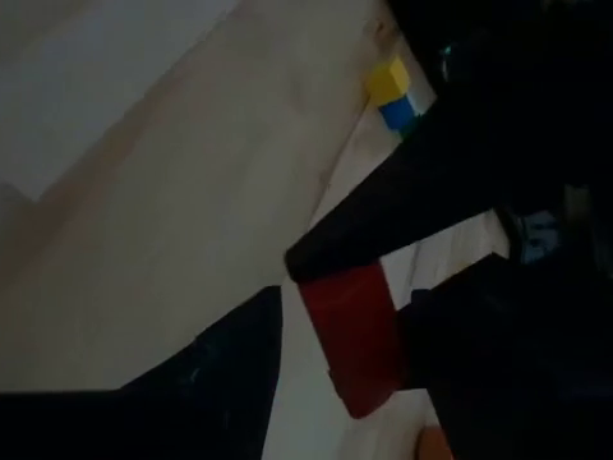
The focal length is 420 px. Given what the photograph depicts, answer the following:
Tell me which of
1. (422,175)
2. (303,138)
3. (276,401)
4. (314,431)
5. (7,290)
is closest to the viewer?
(422,175)

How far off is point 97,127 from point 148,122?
0.028 meters

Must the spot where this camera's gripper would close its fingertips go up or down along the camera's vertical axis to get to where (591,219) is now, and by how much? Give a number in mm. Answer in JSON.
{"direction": "up", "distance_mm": 22}

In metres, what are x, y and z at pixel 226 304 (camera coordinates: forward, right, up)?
(0.249, -0.048, -0.045)

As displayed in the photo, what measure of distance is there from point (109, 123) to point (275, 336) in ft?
0.558

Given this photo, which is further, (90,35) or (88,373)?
(90,35)

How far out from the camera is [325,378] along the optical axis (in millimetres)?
302

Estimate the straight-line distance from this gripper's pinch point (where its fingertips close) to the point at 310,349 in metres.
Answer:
0.198

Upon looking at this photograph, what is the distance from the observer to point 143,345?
209 millimetres

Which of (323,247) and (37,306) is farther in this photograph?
(37,306)

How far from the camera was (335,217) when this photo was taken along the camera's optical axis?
98mm

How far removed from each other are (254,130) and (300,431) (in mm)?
206

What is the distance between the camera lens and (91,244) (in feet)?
0.648

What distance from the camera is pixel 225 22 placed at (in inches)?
11.05

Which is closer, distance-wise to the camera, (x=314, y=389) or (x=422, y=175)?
(x=422, y=175)

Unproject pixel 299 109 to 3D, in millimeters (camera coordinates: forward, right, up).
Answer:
(326, -5, 94)

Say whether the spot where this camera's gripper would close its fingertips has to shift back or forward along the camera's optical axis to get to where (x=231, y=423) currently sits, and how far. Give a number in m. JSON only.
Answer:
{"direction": "back", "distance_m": 0.045}

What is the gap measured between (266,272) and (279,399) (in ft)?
0.270

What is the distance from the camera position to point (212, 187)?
10.00 inches

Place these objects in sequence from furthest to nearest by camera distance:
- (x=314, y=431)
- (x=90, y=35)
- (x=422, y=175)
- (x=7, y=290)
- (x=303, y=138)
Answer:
1. (x=303, y=138)
2. (x=314, y=431)
3. (x=90, y=35)
4. (x=7, y=290)
5. (x=422, y=175)

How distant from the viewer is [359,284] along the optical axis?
9.2 centimetres

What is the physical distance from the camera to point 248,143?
280 mm

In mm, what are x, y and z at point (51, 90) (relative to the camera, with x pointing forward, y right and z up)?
(194, -119, 65)

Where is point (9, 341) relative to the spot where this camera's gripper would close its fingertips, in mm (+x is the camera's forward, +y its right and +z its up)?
(60, -133, -26)

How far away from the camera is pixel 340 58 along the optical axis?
378 mm

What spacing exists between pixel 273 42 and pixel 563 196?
0.262 meters

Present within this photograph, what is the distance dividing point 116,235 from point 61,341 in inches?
2.13
